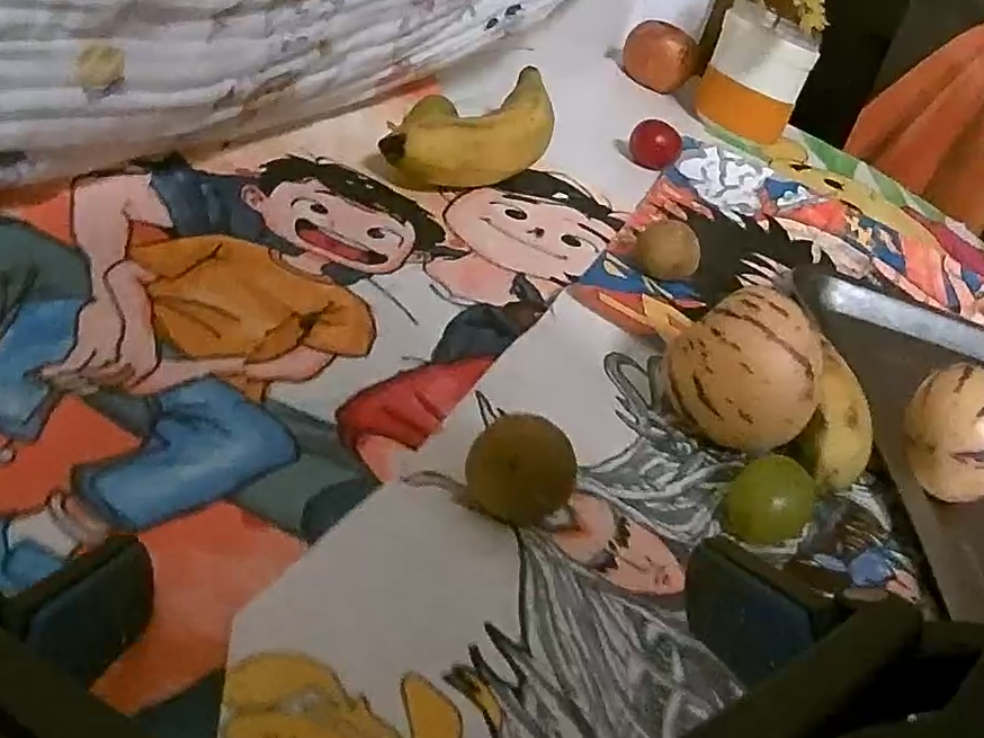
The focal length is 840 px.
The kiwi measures 3 centimeters across.
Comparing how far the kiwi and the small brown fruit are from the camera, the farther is the small brown fruit.
